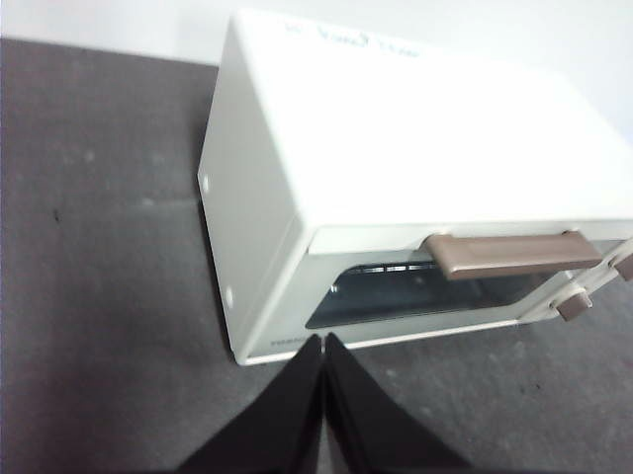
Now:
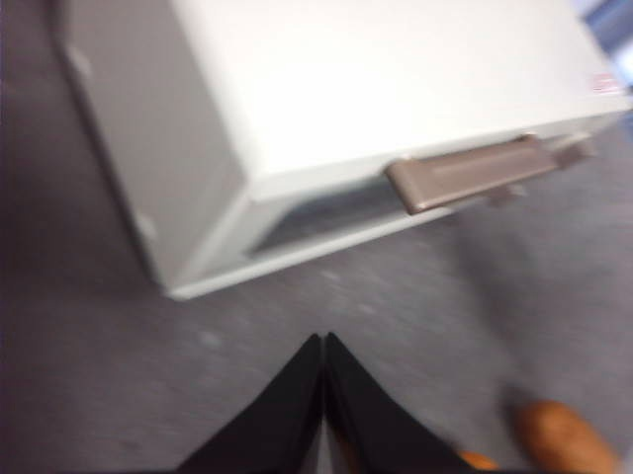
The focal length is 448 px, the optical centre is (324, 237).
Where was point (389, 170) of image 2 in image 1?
[427, 240]
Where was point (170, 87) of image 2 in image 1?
[265, 177]
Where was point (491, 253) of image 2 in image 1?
[577, 377]
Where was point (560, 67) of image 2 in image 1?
[599, 178]
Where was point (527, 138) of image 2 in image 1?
[571, 234]
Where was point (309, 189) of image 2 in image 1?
[360, 249]
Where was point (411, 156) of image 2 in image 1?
[451, 233]
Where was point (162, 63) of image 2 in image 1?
[261, 163]
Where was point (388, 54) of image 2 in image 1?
[426, 157]
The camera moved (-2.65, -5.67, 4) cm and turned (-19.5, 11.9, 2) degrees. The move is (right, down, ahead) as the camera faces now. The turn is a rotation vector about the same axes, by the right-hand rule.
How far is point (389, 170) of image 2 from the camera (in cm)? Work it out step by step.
Same point in image 1: (427, 240)
Lens distortion: small
With the camera's turn undone = (427, 240) rotated by (19.5, -11.9, -2) degrees = (332, 81)
Shift in y = 81 - 170 = -89 px
Pixels from centre = 81 - 237 = -156 px
Depth = (focal length * move down - pixels from centre * move ahead) / shift = (448 * (-5.67) - (-156) * 4) / (-89) = (-2540.16 - (-624)) / (-89) = -1916.16 / (-89) = 21.5 cm
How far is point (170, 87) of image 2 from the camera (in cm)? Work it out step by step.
Same point in image 1: (265, 177)
Lens distortion: small
With the camera's turn undone = (265, 177) rotated by (19.5, -11.9, -2) degrees = (147, 3)
Shift in y = 3 - 87 = -84 px
Pixels from centre = 3 - 237 = -234 px
Depth = (focal length * move down - pixels from centre * move ahead) / shift = (448 * (-5.67) - (-234) * 4) / (-84) = (-2540.16 - (-936)) / (-84) = -1604.16 / (-84) = 19.1 cm
